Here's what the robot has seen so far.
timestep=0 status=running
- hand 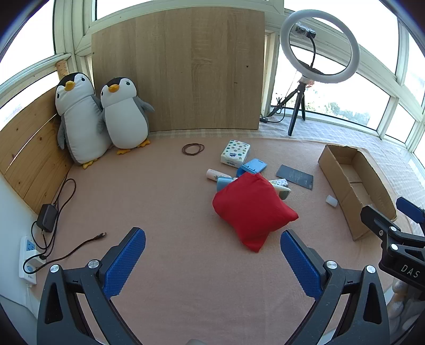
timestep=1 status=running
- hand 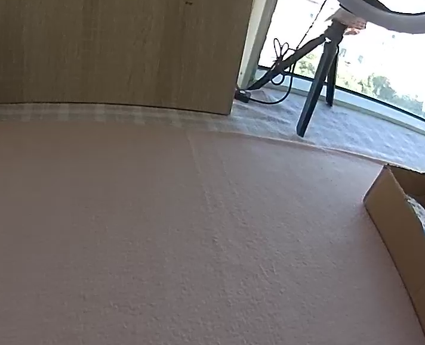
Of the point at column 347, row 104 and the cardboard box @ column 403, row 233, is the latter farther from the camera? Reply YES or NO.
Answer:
NO
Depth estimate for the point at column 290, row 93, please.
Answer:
0.690 m
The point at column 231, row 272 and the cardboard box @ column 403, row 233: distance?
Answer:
0.222 m
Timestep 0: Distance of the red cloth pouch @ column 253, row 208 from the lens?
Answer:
0.254 m
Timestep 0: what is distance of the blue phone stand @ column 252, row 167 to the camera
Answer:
0.363 m
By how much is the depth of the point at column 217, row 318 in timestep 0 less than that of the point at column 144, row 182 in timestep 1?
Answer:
0.192 m
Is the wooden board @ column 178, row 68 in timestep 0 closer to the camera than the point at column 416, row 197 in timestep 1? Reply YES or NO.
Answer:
YES
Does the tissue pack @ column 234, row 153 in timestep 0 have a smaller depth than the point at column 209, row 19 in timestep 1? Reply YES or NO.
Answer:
YES
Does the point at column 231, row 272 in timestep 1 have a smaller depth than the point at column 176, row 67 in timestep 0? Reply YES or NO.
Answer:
YES
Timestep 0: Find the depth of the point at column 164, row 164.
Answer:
0.395 m
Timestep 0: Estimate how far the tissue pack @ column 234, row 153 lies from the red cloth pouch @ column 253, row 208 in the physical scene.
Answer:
0.166 m
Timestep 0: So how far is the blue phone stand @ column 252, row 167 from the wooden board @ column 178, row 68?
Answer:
0.351 m
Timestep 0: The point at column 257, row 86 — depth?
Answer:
0.423 m
